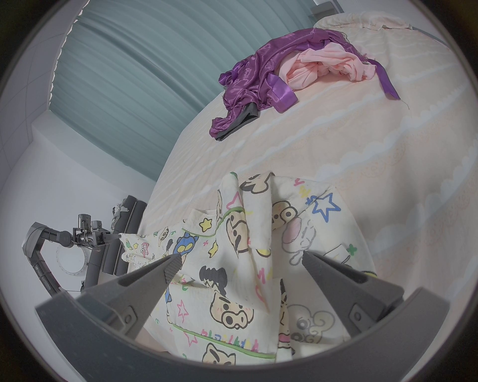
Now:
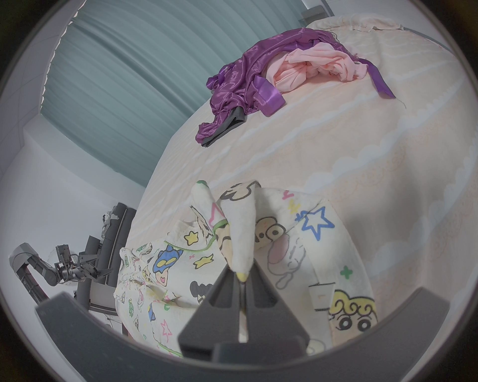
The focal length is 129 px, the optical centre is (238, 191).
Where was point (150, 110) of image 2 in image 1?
[160, 105]
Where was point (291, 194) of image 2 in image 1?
[302, 181]
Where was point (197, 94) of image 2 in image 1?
[207, 89]
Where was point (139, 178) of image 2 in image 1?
[149, 171]
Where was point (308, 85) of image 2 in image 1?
[319, 84]
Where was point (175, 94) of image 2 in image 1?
[185, 89]
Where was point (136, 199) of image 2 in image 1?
[146, 192]
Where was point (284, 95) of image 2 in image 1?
[296, 93]
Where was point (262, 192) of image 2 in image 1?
[275, 180]
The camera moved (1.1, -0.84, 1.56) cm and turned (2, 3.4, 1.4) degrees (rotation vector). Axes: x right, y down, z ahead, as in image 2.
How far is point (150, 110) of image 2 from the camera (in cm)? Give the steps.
Same point in image 1: (160, 105)
Lens distortion: too large to triangulate
Depth by eye ≈ 114.7 cm
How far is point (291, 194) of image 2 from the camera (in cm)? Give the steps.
Same point in image 1: (302, 181)
Lens distortion: small
Without the rotation = (302, 181) rotated by (-2, -3.4, -1.4) degrees = (292, 184)
Disparity in y = 184 - 194 = -10 px
Pixels from centre = 184 - 191 = -7 px
Depth = (focal length × move down - pixels from centre × move ahead) / disparity = (129 × (-0.84) - (-7) × 1.56) / (-10) = (-108.36 - (-10.92)) / (-10) = -97.44 / (-10) = 9.7 cm
